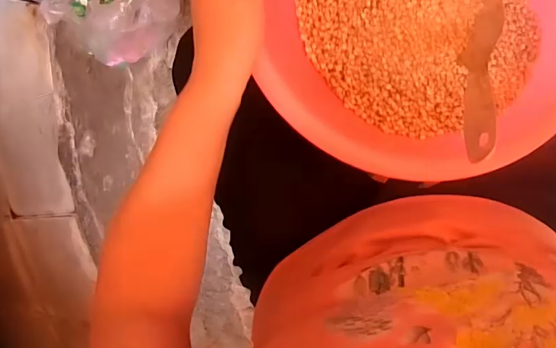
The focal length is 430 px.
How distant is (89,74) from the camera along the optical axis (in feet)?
2.806

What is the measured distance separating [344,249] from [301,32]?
0.200m

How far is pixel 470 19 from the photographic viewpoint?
335 mm

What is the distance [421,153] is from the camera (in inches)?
13.39

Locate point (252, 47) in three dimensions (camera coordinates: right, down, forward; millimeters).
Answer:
(-20, -91, 302)

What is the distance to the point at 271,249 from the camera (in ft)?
1.494

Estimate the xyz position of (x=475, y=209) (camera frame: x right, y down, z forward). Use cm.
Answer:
(16.9, 3.6, 34.1)

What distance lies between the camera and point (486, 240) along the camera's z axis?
12.65 inches

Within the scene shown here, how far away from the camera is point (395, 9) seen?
12.96 inches

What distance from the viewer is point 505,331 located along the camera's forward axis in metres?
0.197

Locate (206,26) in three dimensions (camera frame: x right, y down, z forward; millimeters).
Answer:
(-54, -101, 288)

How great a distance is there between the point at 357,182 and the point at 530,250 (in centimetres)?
18.3

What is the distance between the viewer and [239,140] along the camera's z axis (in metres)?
0.444

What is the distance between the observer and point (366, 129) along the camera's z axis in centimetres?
35.5
